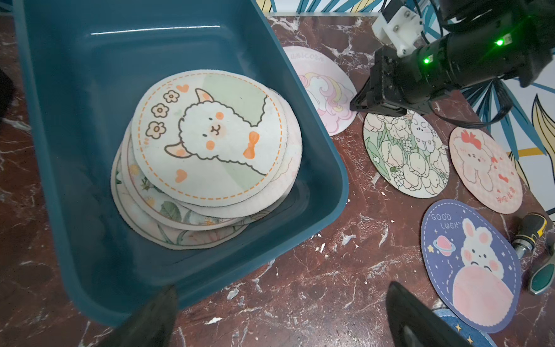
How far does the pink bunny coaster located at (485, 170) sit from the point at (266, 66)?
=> 0.466m
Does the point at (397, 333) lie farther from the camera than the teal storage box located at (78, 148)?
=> No
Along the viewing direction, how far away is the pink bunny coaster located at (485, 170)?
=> 0.413m
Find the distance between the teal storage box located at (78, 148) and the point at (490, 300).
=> 0.554m
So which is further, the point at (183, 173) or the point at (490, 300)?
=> The point at (490, 300)
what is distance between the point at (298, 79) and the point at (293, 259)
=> 0.207m
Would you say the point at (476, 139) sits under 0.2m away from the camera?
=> No
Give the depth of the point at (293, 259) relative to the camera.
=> 0.257m
